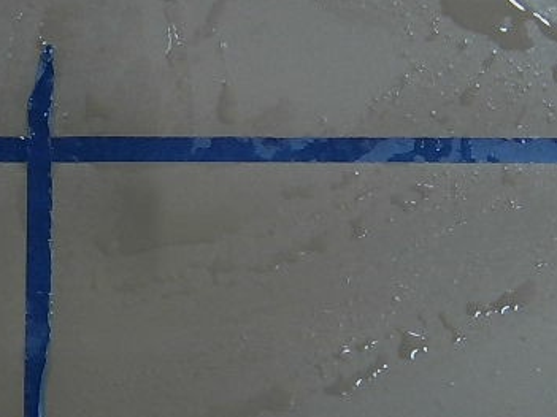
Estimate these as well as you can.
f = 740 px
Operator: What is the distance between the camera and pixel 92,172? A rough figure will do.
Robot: 289 mm.
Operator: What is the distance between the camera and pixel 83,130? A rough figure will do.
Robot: 289 mm.
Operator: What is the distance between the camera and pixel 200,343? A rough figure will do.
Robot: 289 mm.
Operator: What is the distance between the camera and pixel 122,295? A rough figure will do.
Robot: 288 mm.
